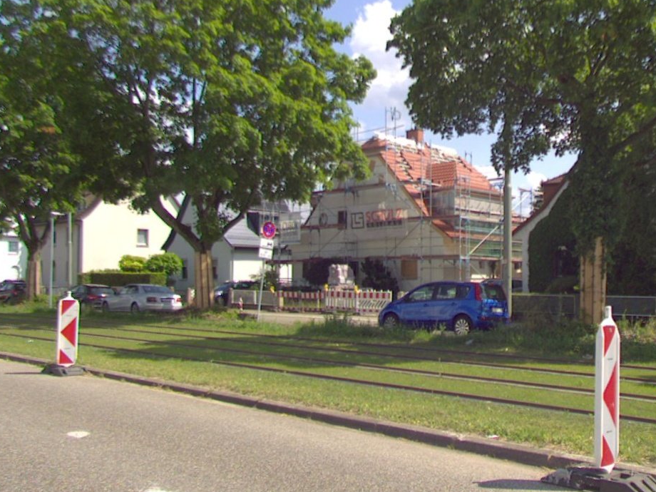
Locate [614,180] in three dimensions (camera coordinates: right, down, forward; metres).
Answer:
(6.63, -1.50, 15.78)

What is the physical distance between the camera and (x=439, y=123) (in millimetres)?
18302

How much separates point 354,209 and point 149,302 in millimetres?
13595

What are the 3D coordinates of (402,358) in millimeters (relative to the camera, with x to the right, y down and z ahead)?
(1498, 2157, 13976)

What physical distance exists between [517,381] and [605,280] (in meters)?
6.44

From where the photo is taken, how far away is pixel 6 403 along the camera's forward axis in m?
9.06

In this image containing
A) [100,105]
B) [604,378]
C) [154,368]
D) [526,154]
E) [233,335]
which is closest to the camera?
[604,378]

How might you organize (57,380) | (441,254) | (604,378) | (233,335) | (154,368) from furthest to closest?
(441,254), (233,335), (154,368), (57,380), (604,378)

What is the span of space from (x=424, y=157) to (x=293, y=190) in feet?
52.6

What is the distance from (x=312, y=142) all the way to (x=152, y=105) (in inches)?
283

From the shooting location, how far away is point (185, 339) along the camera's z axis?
787 inches

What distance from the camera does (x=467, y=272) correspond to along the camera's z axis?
1498 inches

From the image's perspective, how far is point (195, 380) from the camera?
10.5 metres

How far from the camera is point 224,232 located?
29.0 m

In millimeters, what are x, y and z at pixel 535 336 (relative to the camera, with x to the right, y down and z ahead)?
(4582, 1957, 15230)

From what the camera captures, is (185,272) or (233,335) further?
(185,272)

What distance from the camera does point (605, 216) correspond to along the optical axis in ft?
51.7

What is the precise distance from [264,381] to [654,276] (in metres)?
17.7

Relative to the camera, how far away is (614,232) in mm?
15848

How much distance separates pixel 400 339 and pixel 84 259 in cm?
5123

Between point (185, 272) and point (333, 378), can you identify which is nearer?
point (333, 378)

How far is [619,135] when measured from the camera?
1909cm

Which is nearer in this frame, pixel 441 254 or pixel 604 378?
pixel 604 378
